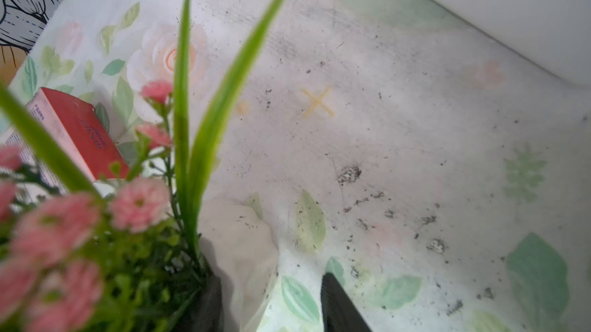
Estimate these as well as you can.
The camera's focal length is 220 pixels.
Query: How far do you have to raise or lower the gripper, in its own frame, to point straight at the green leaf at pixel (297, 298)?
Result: 7.4 centimetres down
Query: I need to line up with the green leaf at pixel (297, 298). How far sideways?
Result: 2.1 centimetres to the right
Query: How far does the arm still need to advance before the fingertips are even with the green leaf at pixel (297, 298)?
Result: 4.2 centimetres
